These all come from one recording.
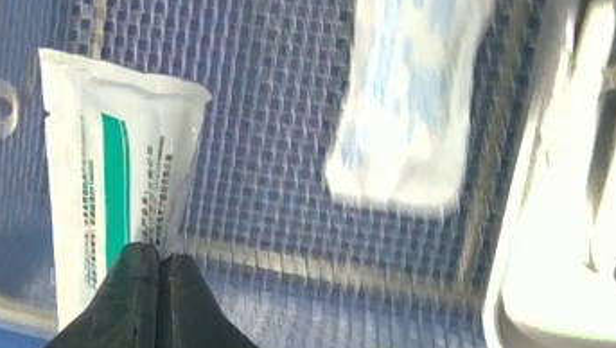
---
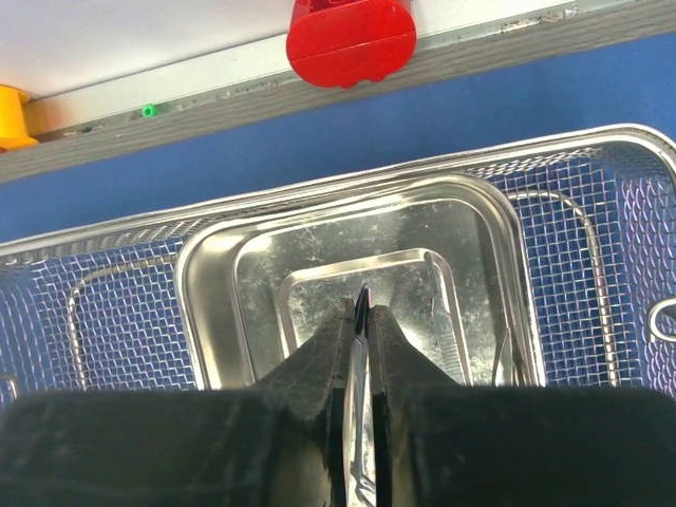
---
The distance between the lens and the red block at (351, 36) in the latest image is 21.5 cm.
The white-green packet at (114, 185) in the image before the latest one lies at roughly 14.2 cm from the camera.
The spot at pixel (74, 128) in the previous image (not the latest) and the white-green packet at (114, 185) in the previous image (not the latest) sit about 1.3 cm from each other.
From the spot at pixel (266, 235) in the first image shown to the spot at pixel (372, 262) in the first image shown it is 4.2 cm.
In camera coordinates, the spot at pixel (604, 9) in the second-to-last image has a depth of 28.4 cm.
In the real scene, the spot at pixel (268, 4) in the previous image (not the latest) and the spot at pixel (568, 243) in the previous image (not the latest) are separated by 13.9 cm, point to point.
